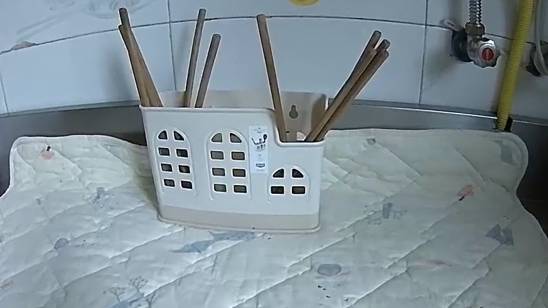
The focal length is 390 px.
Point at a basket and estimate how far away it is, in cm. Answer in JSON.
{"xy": [221, 165], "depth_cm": 39.8}
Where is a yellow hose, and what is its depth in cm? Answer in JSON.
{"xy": [517, 58], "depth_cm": 39.6}
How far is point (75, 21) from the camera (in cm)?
46.3
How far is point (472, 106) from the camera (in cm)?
46.2
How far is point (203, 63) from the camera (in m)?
0.48
